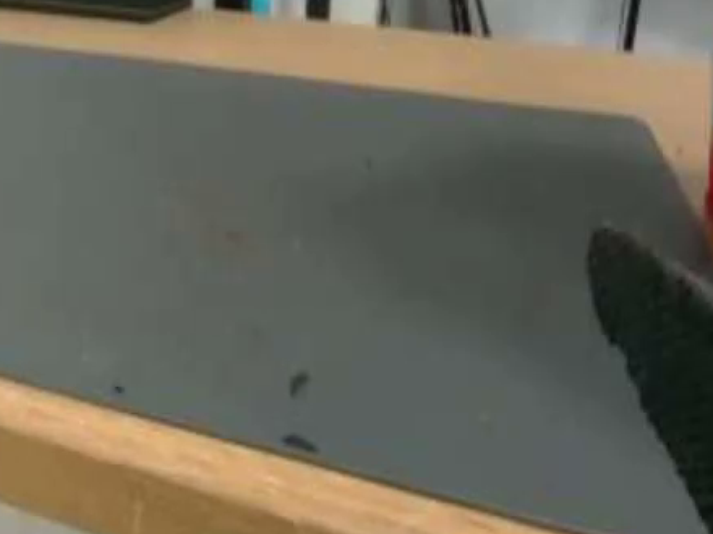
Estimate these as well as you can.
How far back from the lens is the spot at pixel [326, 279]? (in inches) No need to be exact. 13 inches or so.
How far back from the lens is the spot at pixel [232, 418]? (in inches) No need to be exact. 10 inches or so.
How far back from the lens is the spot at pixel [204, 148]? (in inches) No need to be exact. 18 inches or so.
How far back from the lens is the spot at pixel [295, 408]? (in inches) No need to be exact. 10 inches or so.
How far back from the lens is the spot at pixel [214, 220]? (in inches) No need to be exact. 15 inches or so.
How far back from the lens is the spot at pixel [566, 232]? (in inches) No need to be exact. 16 inches or so.
